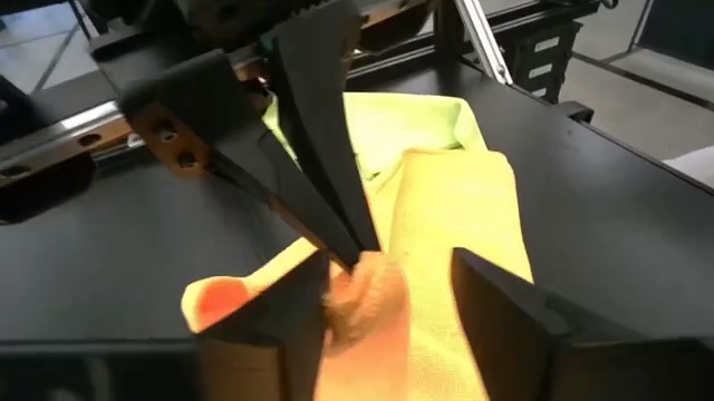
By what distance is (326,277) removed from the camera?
93 mm

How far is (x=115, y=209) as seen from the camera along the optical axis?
36.8 centimetres

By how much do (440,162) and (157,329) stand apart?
0.27m

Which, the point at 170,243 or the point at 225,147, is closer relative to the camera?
the point at 225,147

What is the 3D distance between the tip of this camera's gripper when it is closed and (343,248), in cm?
1.6

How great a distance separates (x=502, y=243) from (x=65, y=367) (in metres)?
0.27

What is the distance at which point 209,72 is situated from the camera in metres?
0.10

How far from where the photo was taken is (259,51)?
11.2 centimetres

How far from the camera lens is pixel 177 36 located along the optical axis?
10.5cm

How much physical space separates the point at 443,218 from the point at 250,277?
158mm

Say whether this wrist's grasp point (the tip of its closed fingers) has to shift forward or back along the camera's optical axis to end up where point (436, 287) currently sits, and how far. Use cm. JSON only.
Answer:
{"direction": "forward", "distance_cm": 14.1}

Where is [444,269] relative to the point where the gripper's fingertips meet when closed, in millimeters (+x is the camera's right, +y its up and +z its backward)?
(51, -28, -150)

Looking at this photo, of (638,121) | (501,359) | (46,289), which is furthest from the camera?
(638,121)

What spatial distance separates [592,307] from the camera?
229 mm

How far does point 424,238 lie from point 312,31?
0.20 meters

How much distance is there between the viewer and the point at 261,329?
60 millimetres

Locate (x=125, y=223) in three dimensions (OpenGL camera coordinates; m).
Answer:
(-0.229, -0.019, -0.350)

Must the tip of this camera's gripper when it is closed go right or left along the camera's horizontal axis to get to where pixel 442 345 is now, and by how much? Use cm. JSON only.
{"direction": "right", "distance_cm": 4.1}

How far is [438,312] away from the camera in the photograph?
239mm

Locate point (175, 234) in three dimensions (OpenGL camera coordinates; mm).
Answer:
(-169, -28, -329)

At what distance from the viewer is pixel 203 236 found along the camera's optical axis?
32.2 centimetres

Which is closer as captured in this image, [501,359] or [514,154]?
[501,359]

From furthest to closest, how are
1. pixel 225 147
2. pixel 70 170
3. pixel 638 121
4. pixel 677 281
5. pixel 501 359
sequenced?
pixel 638 121 → pixel 677 281 → pixel 70 170 → pixel 225 147 → pixel 501 359

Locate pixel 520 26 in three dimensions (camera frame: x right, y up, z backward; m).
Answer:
(0.250, 0.277, -0.556)

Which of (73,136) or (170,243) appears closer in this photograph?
(73,136)

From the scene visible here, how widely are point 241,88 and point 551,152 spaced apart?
32.4 cm
